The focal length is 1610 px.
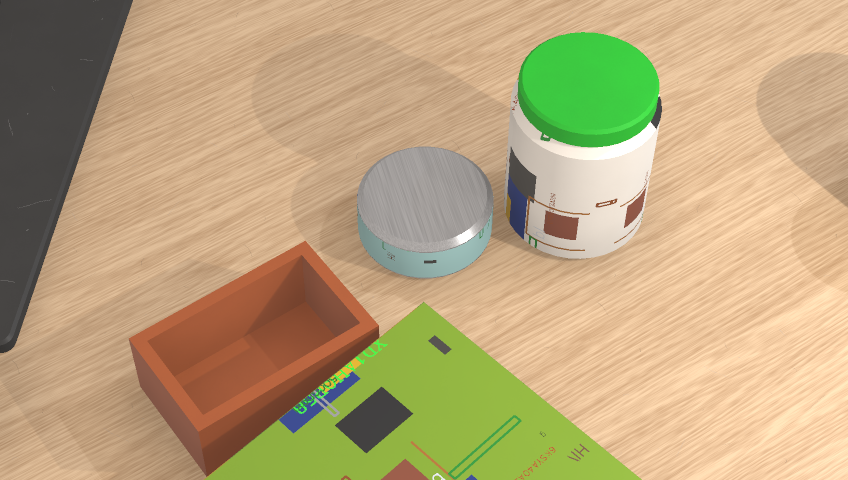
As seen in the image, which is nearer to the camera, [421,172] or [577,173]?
[577,173]

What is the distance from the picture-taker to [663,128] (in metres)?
1.08

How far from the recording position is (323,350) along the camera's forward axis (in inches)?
35.74

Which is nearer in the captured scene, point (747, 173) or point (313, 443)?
point (313, 443)

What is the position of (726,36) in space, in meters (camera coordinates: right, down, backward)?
(0.213, -0.143, -1.135)

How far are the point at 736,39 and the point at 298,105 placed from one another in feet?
1.02

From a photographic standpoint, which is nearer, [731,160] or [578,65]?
[578,65]

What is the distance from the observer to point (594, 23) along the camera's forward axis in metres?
1.14

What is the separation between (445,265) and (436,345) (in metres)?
0.10

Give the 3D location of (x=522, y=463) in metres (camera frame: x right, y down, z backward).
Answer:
(0.053, 0.119, -0.859)

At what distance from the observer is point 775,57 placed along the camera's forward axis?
1122 mm

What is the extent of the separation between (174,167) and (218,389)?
0.18m

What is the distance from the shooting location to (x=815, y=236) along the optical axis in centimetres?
102.5

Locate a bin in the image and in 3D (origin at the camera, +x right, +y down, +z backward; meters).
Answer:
[248,351], at (-0.105, 0.067, -0.964)

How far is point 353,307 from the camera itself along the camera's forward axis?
3.039 feet

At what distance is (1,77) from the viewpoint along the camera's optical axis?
1089mm

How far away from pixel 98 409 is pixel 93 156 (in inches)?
7.77

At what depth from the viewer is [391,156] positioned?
3.337ft
